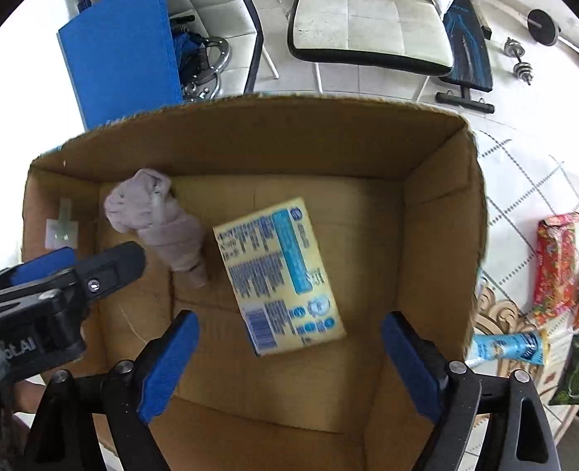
At which pixel can you see the open cardboard box, and how far away, in millimeters?
Answer: x=440, y=210, 117 mm
Locate a crumpled grey cloth with one point.
Answer: x=164, y=223
